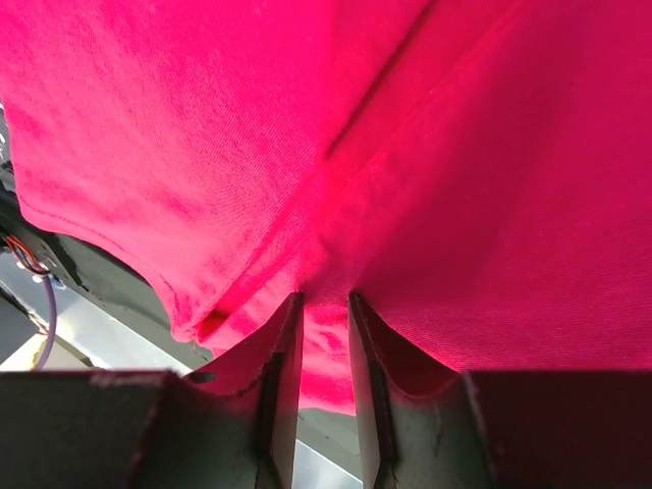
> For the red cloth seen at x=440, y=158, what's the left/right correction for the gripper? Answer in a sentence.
I'd say 2.7 cm to the right.
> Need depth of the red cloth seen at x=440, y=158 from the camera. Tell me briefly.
9.0 cm from the camera.
